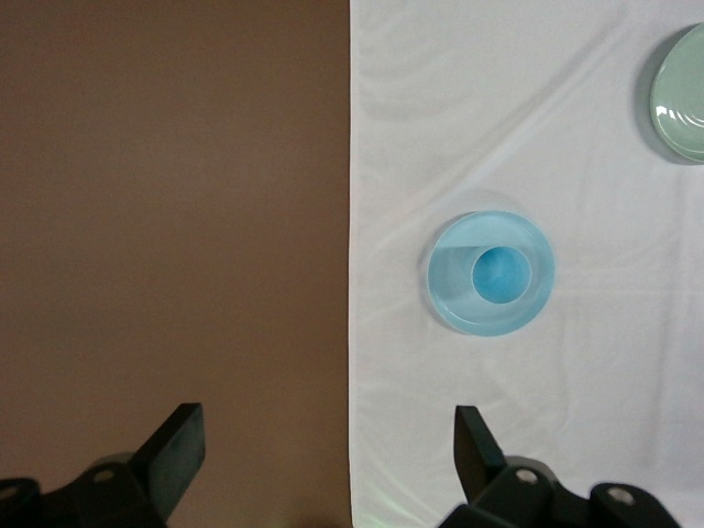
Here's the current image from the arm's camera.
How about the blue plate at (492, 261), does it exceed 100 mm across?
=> Yes
